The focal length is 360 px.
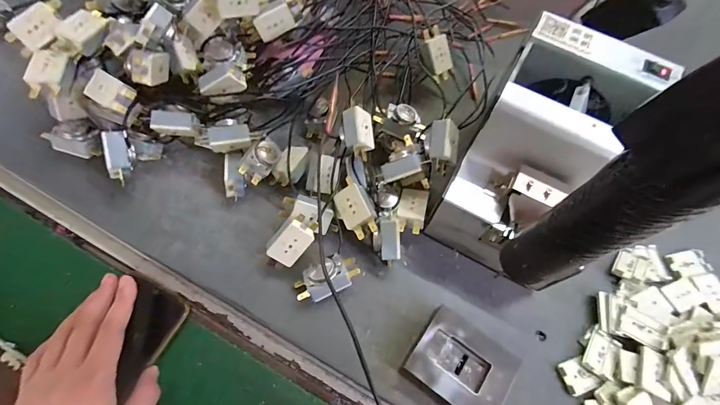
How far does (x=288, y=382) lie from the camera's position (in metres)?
0.335

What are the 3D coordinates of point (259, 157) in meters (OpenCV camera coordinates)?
(-0.098, -0.044, 0.354)

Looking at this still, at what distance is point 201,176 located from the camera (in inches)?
15.19

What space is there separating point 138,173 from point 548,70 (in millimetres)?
414

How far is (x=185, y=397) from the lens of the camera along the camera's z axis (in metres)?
0.324

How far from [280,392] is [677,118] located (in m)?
0.343

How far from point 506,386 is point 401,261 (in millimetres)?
138

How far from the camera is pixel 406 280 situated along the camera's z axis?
1.162 feet

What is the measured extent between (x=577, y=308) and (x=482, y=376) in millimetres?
122

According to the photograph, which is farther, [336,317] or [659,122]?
[336,317]

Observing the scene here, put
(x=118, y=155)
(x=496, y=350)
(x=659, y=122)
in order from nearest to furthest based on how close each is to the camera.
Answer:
(x=659, y=122), (x=496, y=350), (x=118, y=155)

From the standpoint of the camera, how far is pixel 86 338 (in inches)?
11.42

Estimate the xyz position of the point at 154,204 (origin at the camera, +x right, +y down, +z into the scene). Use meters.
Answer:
(-0.209, 0.002, 0.367)

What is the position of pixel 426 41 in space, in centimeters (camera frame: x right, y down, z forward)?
(7.3, -17.8, 40.5)

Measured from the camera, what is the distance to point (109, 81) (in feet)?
1.071

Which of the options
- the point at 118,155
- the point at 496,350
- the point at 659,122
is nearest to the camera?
the point at 659,122

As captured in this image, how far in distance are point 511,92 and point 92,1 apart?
40.5 cm

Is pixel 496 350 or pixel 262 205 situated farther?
pixel 262 205

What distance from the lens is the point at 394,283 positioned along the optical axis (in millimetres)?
352

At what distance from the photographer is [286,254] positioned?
32.8 cm

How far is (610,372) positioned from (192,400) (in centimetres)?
37.4

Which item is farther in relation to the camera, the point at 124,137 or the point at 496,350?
the point at 124,137

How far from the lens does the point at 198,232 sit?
36.0 cm
